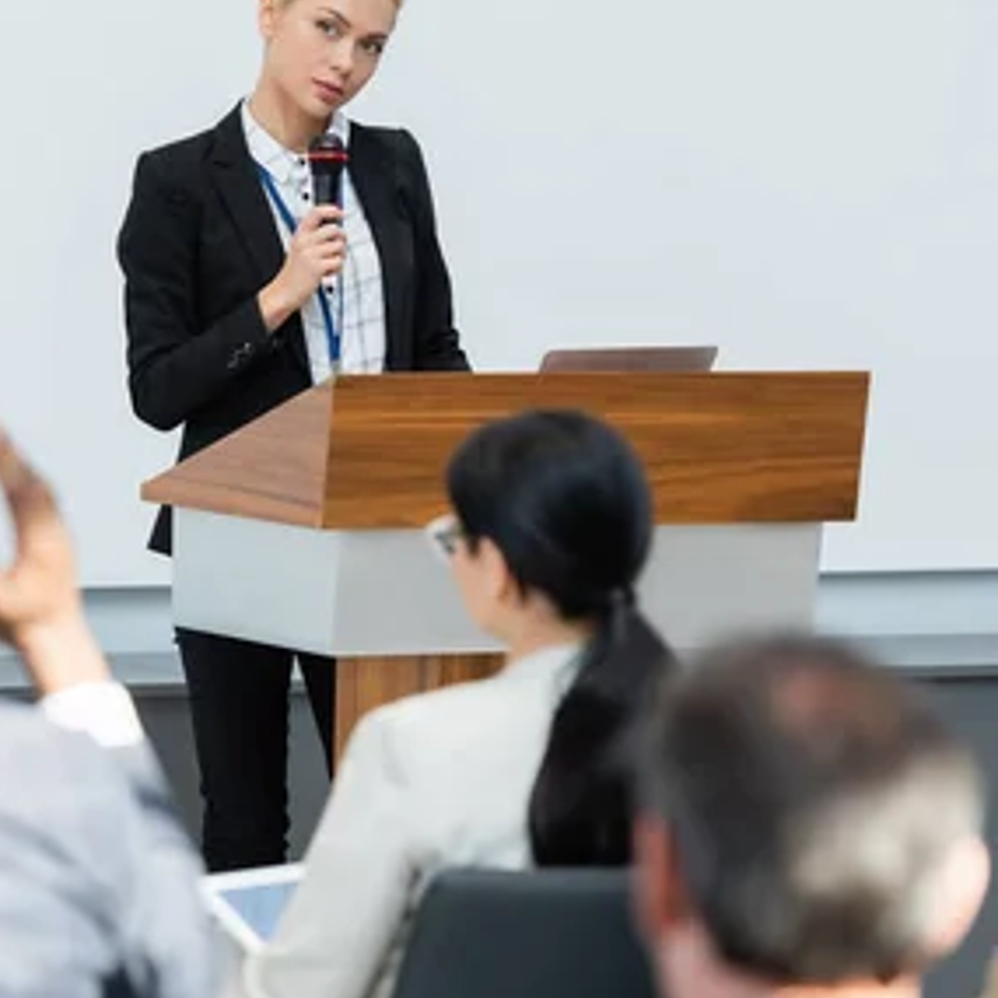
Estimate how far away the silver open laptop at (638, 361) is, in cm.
608.2
